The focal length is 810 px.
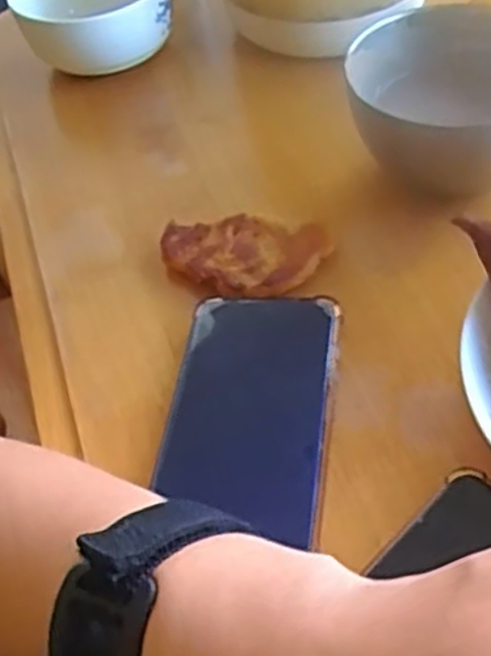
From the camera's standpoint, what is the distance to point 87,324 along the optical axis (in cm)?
42.8

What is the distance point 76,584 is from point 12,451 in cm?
8.8

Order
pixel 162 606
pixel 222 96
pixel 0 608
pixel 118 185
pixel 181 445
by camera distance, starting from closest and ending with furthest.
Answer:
pixel 162 606 → pixel 0 608 → pixel 181 445 → pixel 118 185 → pixel 222 96

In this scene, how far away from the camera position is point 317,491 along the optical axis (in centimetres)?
32.8

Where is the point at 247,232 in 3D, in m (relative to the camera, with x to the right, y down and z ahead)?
(0.002, -0.051, 0.428)

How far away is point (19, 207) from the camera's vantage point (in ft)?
1.697

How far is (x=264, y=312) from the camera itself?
39.3 centimetres

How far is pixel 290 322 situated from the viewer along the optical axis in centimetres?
38.4

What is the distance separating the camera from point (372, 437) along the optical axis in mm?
349

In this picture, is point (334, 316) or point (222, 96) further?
point (222, 96)

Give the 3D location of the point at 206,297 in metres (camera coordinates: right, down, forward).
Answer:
(-0.018, -0.016, 0.410)

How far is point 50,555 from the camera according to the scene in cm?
28.6

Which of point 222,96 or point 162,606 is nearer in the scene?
point 162,606

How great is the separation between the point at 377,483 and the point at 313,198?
18.6cm

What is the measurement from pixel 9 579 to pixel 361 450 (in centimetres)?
14.4

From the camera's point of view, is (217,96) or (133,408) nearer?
(133,408)

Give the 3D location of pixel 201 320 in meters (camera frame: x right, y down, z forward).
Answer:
(-0.020, -0.004, 0.396)

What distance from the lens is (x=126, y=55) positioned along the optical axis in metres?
0.566

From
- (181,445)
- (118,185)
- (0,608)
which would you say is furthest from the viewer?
(118,185)

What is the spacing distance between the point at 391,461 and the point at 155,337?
0.139 metres

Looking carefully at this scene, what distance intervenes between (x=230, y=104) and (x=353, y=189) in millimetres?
126

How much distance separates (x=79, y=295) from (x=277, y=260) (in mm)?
109

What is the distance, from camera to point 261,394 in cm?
36.2
